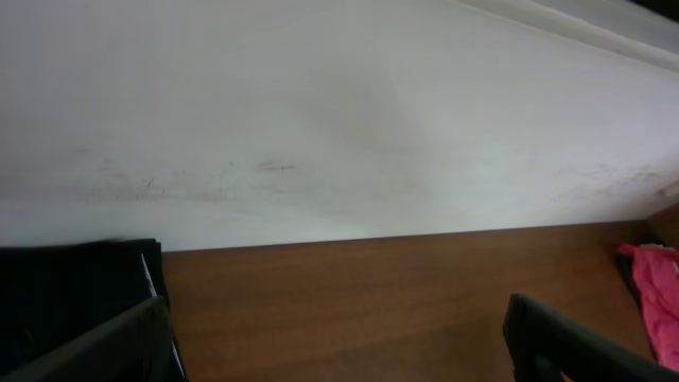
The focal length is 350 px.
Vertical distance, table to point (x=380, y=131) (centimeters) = 23.4
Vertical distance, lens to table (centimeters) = 43.3
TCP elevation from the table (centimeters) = 34.3
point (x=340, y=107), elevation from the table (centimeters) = 25.7
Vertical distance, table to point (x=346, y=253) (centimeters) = 0.0
